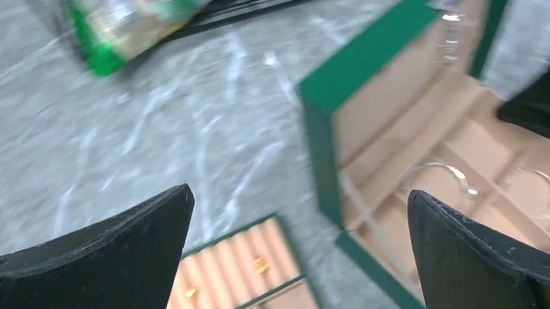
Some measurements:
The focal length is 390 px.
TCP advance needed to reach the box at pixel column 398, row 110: 154 millimeters.
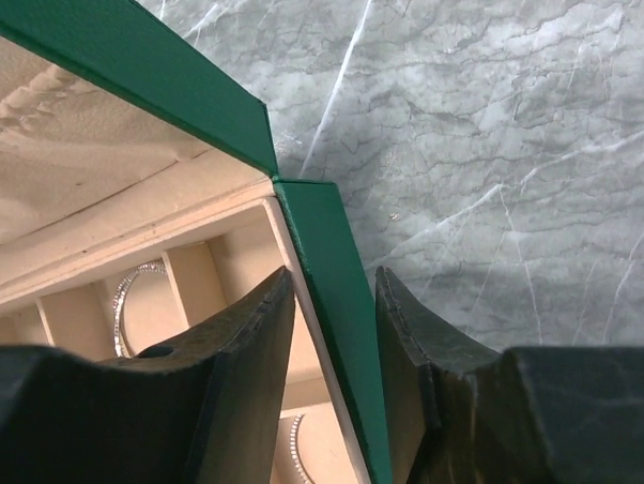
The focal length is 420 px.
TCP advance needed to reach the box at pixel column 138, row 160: 24 millimeters.
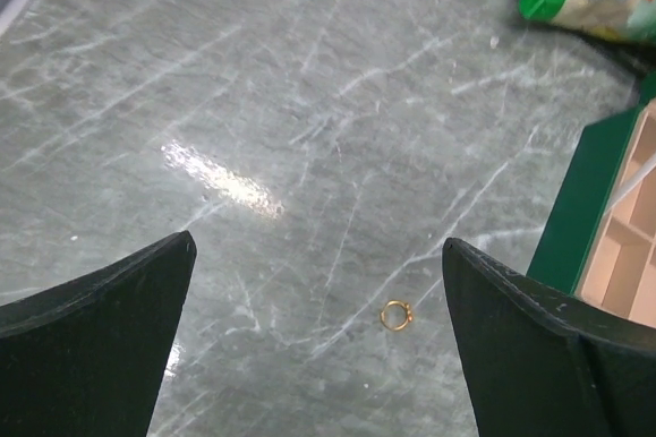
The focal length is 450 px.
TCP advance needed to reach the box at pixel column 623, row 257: 124 millimeters.
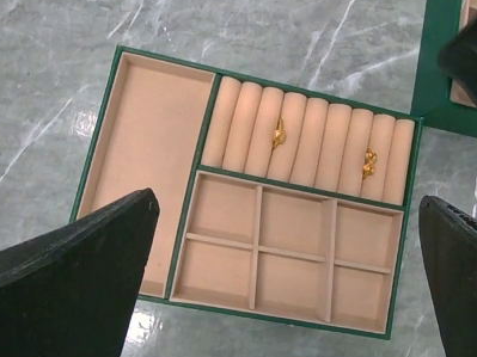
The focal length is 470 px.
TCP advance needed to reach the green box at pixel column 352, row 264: 61 millimeters.
